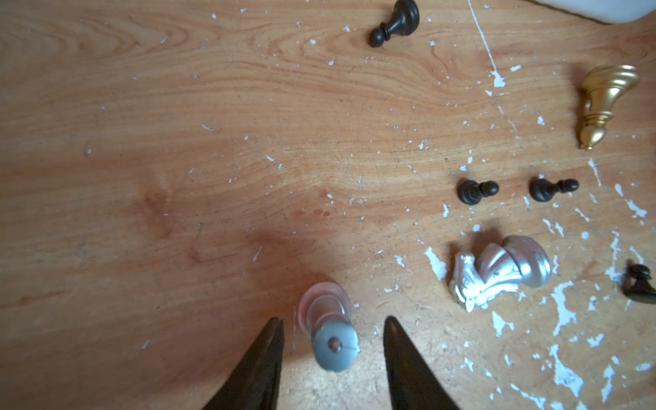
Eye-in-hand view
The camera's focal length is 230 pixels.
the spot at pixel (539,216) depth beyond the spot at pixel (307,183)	2.3 centimetres
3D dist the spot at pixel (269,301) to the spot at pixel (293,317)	1.5 centimetres
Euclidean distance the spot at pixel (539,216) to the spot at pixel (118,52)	28.7 centimetres
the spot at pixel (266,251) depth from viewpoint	12.9 centimetres
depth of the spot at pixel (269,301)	12.6 centimetres
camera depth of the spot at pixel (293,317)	12.6 centimetres
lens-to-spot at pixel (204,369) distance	11.6 centimetres
